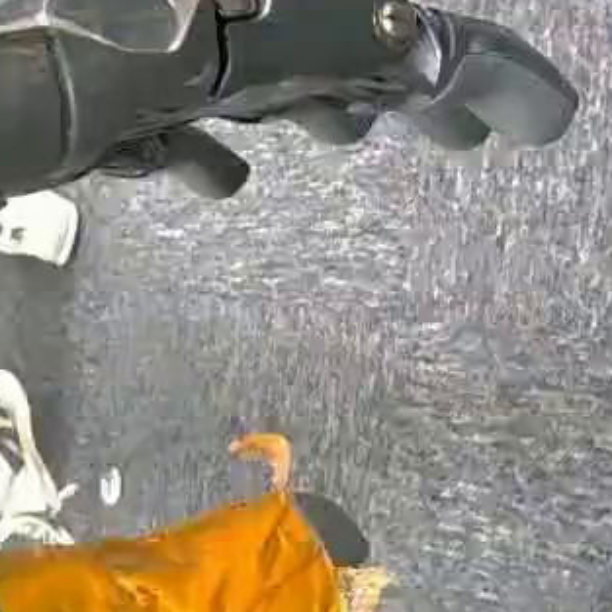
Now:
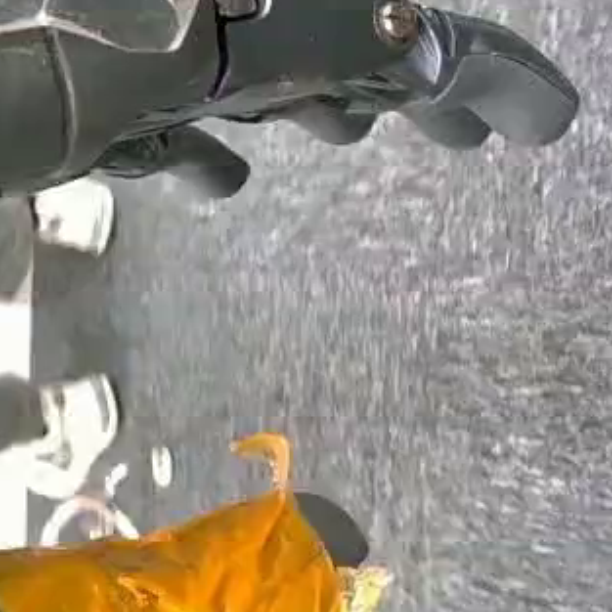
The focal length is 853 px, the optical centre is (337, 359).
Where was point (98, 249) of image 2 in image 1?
[60, 262]
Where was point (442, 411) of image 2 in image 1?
[395, 452]
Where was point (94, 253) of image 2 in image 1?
[55, 266]
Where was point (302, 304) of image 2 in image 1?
[262, 335]
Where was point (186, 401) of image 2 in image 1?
[139, 422]
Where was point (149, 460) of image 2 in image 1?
[98, 479]
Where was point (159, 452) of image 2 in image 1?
[108, 471]
